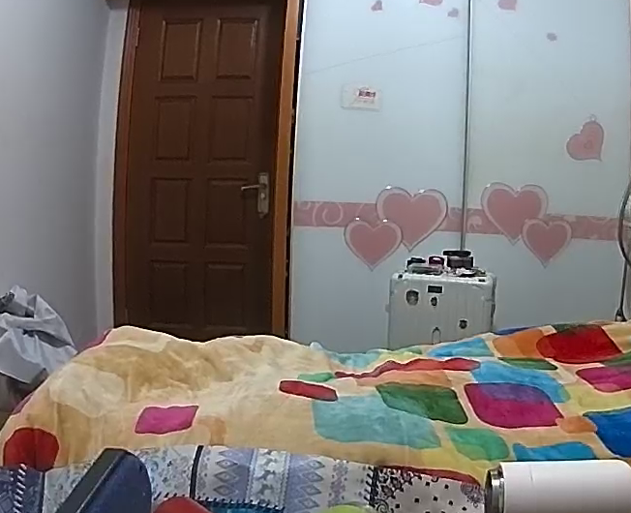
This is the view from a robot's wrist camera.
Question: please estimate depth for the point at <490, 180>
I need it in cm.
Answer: The point at <490, 180> sits about 233.2 cm away.

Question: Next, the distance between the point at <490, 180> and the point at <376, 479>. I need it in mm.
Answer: roughly 1829 mm

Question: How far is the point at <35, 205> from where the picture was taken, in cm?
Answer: 223.1 cm or so.

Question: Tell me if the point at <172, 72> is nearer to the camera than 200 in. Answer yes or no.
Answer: Yes.

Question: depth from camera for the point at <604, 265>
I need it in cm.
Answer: It's 233.2 cm away.

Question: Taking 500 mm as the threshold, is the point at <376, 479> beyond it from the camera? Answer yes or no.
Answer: Yes.

